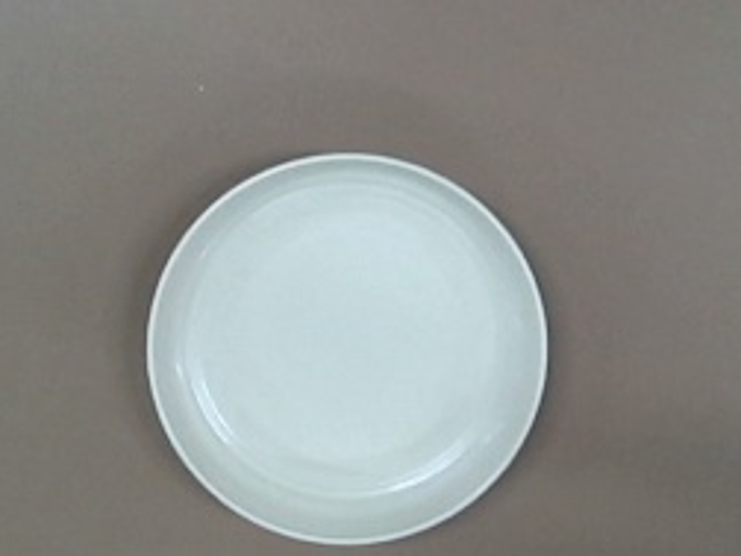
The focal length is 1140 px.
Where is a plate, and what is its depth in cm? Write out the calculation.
Location: (345, 336)
Edge pixels: (148, 348), (545, 348)
Apparent span = 545 - 148 = 397 px
True span ≈ 19.9 cm
Distance from the camera = focal length · true span / apparent span = 1140 · 19.9 / 397 = 57.1 cm
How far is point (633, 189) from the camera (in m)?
0.586
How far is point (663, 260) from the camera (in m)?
0.589
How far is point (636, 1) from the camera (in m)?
0.576
